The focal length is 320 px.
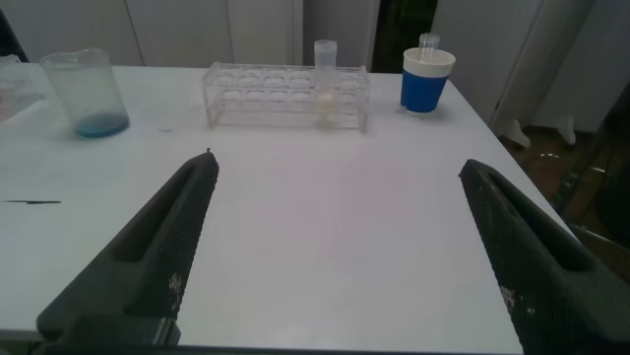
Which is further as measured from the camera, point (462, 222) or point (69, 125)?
point (69, 125)

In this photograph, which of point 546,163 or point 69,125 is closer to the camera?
point 69,125

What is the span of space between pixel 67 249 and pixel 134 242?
29.8 centimetres

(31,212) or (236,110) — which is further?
(236,110)

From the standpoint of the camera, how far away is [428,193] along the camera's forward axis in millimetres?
379

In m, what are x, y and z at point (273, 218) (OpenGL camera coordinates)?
(-0.042, -0.041, -0.344)

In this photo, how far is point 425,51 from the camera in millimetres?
500

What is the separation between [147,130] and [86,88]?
3.60 inches

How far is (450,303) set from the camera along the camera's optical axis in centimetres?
27.3

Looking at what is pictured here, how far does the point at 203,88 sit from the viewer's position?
45.3cm

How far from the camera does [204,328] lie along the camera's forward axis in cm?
25.3

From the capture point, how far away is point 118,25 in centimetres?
128.3

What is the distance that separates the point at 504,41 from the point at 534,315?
166.3 cm

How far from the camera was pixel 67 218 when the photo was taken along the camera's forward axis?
33.8cm

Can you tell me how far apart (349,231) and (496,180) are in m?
0.235

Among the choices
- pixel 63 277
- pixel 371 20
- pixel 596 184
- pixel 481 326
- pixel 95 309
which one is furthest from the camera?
pixel 596 184

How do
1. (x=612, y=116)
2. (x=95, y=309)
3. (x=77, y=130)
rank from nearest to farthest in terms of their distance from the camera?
(x=95, y=309), (x=77, y=130), (x=612, y=116)

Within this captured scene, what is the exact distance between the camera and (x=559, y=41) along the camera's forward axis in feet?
4.905

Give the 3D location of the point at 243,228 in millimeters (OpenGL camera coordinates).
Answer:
(-72, -50, -333)

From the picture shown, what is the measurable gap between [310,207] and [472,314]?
18.4 cm

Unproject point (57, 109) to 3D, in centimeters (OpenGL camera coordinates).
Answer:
(-41.9, 11.6, -51.8)

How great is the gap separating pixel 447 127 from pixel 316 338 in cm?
38.5

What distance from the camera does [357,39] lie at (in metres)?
1.182
